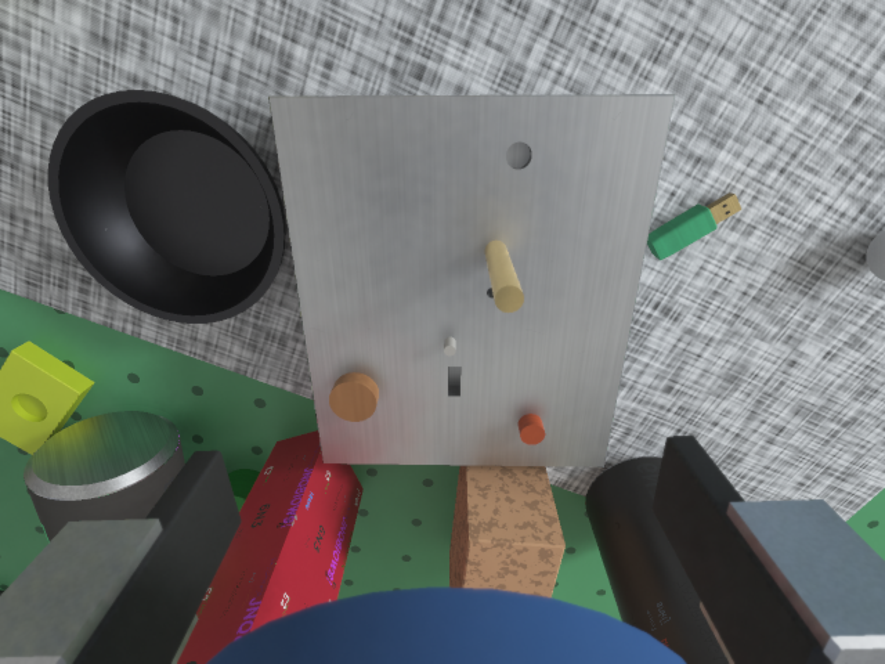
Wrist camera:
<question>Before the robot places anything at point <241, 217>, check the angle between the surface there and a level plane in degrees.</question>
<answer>about 0°</answer>
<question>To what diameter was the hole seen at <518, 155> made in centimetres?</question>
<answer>about 1 cm</answer>
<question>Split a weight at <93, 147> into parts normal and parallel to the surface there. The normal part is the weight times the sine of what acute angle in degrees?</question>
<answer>about 23°</answer>
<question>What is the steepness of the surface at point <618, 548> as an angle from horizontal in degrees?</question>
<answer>about 90°</answer>
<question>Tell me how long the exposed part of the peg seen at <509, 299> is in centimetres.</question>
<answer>about 5 cm</answer>
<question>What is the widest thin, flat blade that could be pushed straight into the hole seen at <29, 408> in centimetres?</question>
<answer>about 2 cm</answer>
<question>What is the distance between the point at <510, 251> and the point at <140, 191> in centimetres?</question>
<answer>about 17 cm</answer>
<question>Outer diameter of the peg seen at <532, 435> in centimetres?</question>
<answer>about 1 cm</answer>
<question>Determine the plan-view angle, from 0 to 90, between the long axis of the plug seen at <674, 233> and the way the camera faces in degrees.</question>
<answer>about 52°</answer>
